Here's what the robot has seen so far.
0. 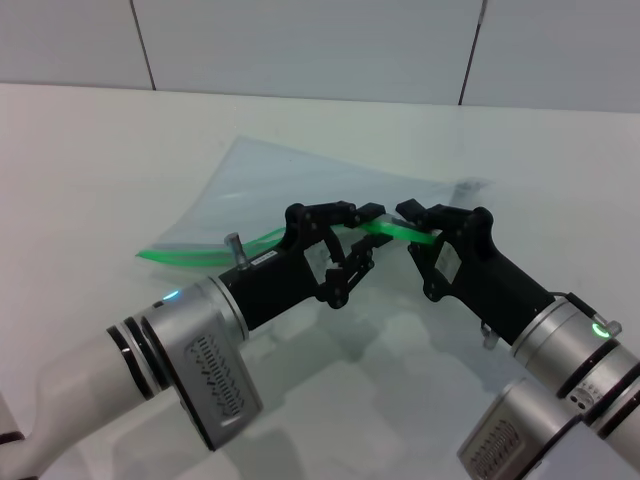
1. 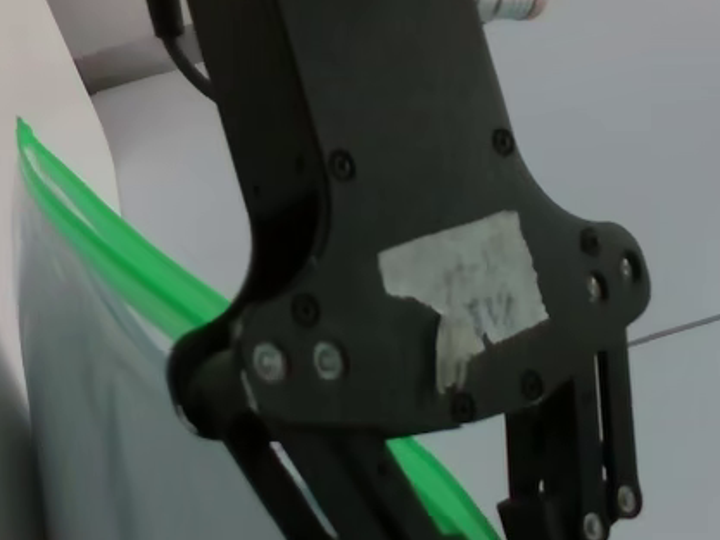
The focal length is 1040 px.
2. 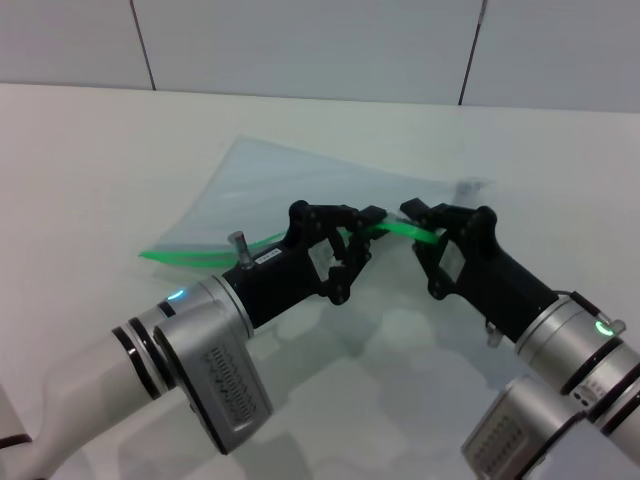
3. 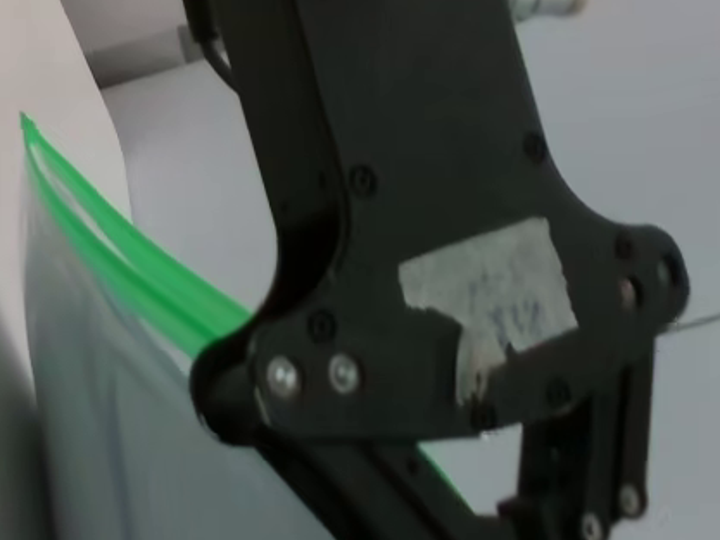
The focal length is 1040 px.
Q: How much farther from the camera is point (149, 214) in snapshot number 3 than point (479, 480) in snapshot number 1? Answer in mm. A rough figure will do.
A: 232 millimetres
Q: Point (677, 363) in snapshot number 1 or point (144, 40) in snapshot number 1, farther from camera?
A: point (144, 40) in snapshot number 1
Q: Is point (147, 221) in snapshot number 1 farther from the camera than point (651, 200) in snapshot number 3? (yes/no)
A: yes
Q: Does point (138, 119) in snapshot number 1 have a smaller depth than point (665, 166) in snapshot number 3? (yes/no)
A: no
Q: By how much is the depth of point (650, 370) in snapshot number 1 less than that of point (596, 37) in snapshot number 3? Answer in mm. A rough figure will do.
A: 223 millimetres
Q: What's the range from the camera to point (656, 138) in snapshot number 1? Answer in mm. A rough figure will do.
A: 712 millimetres
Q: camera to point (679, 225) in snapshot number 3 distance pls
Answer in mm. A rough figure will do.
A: 651 millimetres
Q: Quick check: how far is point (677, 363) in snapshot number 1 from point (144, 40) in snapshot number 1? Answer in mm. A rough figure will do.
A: 537 millimetres
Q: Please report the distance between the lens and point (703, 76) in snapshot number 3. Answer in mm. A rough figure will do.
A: 744 millimetres
